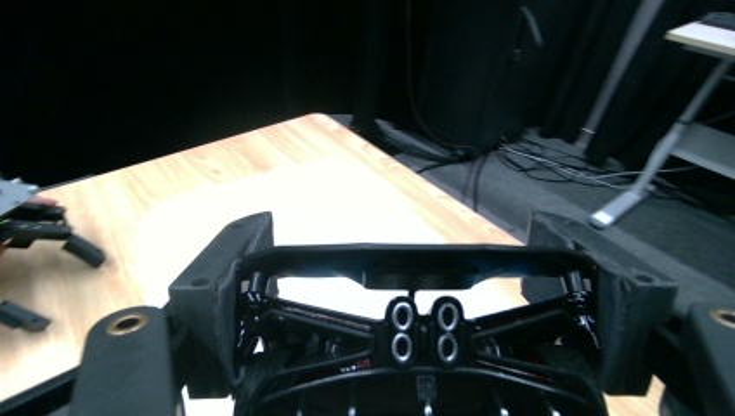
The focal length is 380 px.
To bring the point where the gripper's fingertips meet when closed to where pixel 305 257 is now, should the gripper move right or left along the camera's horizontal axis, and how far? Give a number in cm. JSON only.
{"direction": "left", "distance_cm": 2.1}

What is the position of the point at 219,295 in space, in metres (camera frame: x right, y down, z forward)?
(-0.026, 0.015, 0.065)

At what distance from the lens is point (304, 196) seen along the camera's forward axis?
1.734ft

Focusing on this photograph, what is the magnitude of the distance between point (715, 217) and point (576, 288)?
2054 mm

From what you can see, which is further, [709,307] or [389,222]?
[389,222]

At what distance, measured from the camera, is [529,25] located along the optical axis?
135.1 centimetres

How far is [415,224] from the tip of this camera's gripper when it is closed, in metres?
0.39

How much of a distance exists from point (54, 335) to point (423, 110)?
152.8cm

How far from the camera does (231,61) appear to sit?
1220 millimetres

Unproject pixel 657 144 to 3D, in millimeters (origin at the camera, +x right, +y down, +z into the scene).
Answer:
(1257, -272, 1615)

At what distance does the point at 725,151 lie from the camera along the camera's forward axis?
4.464 ft

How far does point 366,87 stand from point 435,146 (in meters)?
0.42

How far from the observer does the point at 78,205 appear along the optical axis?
1.581 feet

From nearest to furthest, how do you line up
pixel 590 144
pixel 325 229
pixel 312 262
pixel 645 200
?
pixel 312 262
pixel 325 229
pixel 645 200
pixel 590 144

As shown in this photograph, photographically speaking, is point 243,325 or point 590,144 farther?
point 590,144

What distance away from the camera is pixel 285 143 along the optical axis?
2.069 ft

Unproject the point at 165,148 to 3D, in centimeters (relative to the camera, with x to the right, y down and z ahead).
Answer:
(-65.3, -19.3, 121.8)

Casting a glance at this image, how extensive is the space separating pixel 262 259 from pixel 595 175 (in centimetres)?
198.6

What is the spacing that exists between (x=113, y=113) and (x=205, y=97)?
268 millimetres

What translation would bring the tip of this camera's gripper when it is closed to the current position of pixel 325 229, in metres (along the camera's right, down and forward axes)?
(-0.062, 0.022, 0.369)

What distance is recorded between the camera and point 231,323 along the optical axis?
0.07m

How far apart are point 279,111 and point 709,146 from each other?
1.62m

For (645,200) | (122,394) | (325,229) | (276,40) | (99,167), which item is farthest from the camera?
(645,200)

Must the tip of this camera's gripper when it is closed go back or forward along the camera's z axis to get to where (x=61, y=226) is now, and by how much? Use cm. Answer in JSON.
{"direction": "forward", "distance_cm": 27.2}

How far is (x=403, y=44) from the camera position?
4.968 ft

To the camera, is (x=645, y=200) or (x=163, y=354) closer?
(x=163, y=354)

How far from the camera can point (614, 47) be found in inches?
64.46
